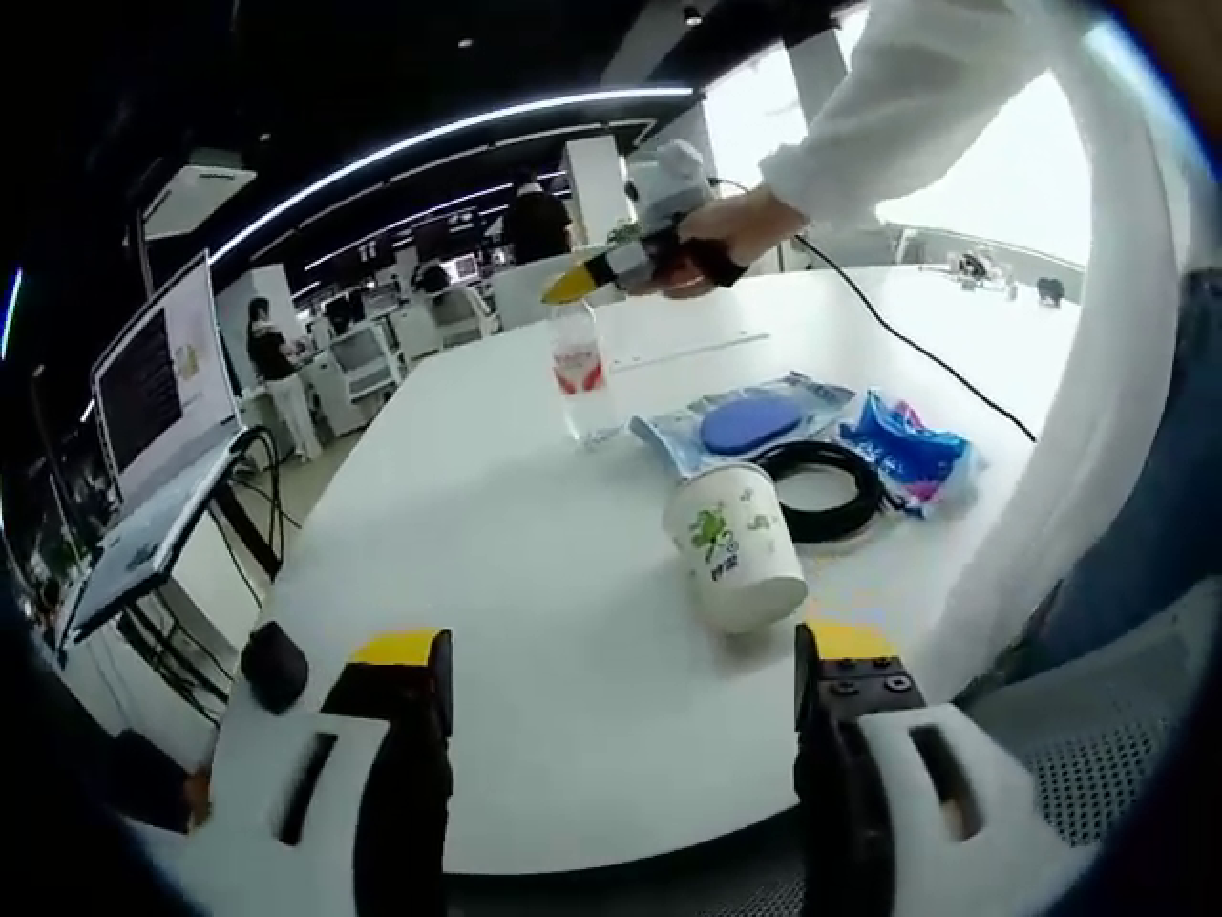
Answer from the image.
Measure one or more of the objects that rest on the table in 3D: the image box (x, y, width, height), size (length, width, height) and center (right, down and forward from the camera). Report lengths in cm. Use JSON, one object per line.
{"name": "white paper cup", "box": [663, 462, 145, 172], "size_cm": [7.6, 6.3, 6.4], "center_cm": [6.8, 5.8, 21.3]}

